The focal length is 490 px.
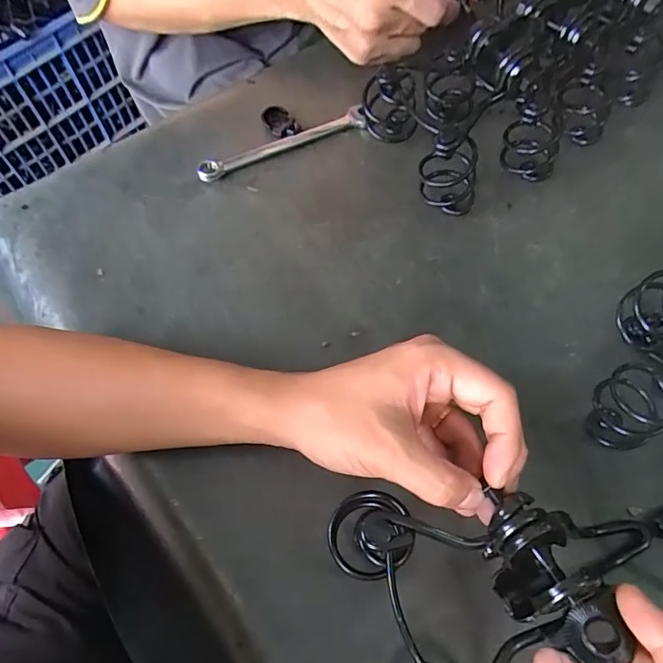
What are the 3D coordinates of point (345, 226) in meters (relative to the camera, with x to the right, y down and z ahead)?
(0.012, -0.084, 0.417)

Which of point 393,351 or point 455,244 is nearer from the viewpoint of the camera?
point 393,351

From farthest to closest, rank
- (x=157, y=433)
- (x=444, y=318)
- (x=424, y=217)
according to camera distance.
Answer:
1. (x=424, y=217)
2. (x=444, y=318)
3. (x=157, y=433)

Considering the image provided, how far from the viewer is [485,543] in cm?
23.3

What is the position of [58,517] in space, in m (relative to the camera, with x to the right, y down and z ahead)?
(-0.225, 0.155, 0.392)

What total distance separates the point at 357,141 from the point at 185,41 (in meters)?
0.28

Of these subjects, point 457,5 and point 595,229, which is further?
point 457,5

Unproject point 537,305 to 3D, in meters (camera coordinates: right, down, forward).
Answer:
(0.151, -0.017, 0.359)

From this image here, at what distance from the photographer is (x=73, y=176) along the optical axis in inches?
17.82

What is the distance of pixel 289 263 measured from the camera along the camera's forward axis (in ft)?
1.30

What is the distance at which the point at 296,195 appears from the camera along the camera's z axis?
43.6cm

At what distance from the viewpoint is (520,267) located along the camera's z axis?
14.75 inches

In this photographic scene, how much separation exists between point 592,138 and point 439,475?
361mm

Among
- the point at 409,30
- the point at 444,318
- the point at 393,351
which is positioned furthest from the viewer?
the point at 409,30

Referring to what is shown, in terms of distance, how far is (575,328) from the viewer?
351 mm

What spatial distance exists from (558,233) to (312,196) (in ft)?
0.67

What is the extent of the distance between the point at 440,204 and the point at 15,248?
347 millimetres

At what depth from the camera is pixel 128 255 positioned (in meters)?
0.41

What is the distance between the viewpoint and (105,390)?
0.940ft

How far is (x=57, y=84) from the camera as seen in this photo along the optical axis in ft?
3.90

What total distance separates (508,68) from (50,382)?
0.37m

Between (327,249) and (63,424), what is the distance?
229mm

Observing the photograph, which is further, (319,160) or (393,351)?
(319,160)
